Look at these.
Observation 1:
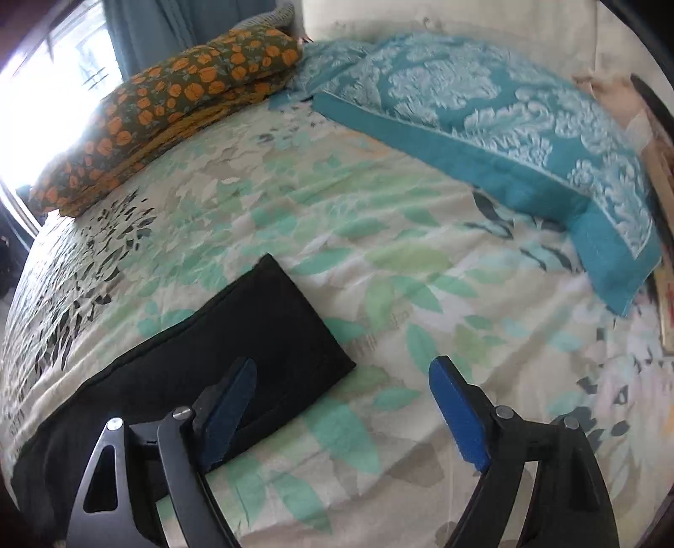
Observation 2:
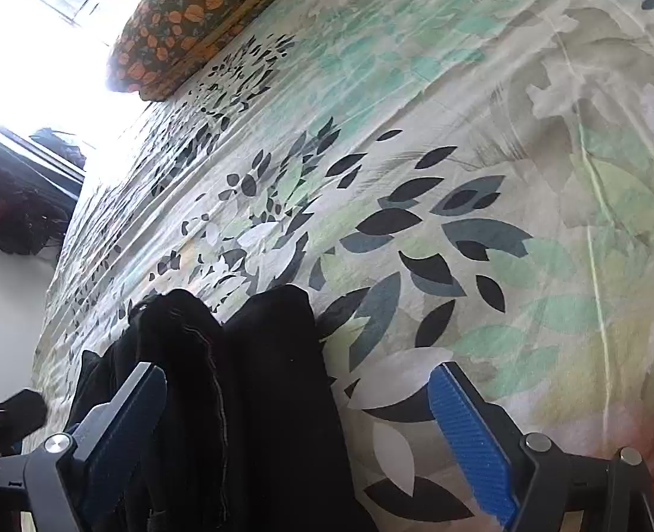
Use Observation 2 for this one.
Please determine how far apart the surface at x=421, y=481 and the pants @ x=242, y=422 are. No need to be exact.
Approx. 9 cm.
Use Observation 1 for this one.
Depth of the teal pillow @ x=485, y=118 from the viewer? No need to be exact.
Approx. 21 cm.
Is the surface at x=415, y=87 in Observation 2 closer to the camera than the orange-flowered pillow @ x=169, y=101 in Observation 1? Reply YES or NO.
YES.
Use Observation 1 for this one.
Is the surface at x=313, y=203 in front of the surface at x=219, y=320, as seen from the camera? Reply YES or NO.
NO.
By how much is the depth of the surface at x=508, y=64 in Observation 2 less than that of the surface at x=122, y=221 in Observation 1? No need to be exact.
15 cm.
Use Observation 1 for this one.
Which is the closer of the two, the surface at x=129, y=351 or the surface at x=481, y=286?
The surface at x=481, y=286.
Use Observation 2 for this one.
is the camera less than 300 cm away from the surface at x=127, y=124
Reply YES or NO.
YES.
